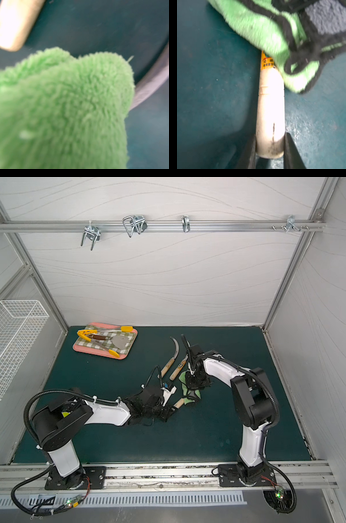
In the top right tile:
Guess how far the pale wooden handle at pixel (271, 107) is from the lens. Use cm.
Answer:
8.7
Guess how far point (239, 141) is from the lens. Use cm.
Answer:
9.5
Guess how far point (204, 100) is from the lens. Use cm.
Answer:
9.4
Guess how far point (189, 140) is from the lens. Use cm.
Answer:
8.6
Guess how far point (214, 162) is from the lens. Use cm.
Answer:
8.7
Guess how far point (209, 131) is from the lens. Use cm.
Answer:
9.1
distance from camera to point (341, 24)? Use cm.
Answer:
6.3
